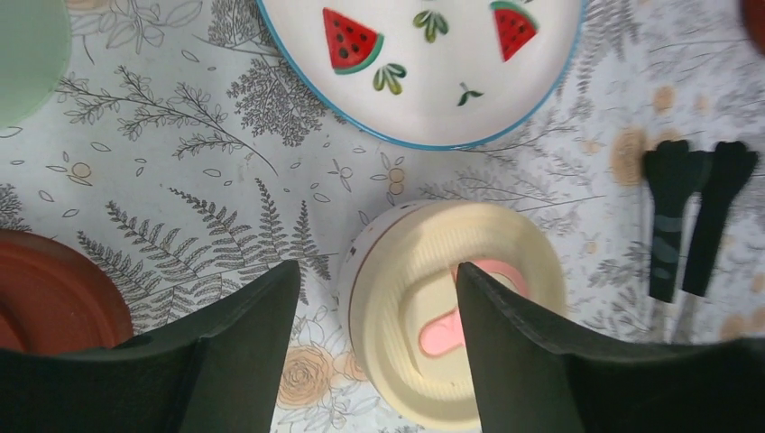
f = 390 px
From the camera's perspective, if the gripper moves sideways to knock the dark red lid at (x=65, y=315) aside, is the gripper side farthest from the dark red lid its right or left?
Right.
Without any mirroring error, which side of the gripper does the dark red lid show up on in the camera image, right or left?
Left.
